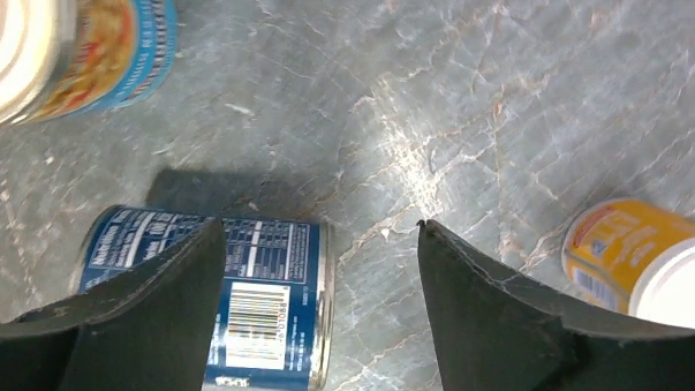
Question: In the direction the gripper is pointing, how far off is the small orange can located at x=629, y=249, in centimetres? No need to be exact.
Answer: Looks like 3 cm.

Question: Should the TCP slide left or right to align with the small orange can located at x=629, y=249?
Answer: For the small orange can located at x=629, y=249, it's right.

